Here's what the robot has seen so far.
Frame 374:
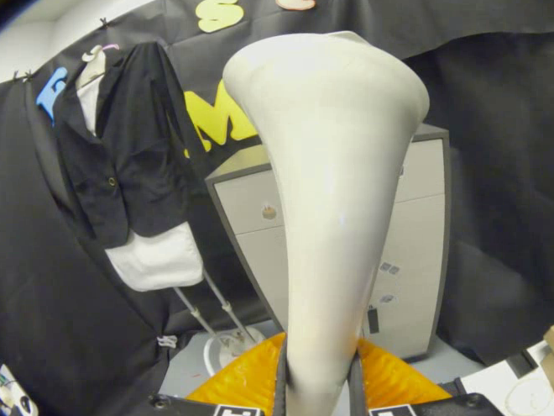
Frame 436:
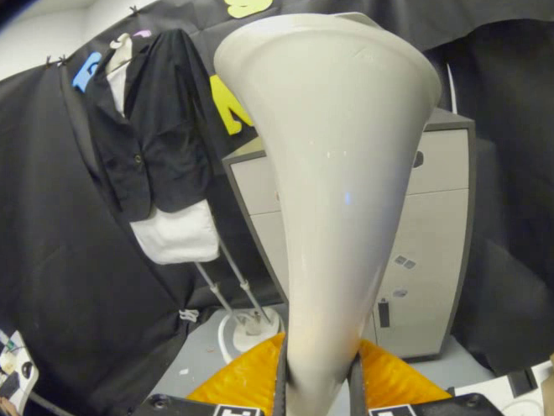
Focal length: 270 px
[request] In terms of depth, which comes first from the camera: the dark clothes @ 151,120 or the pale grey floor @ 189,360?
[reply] The dark clothes
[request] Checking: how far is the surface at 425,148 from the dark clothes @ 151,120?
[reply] About 0.284 m
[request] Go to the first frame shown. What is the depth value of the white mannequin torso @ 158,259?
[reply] About 0.286 m
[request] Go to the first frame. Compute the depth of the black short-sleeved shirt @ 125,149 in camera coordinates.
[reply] About 0.255 m
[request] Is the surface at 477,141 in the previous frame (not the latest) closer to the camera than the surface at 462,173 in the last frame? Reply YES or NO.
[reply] NO
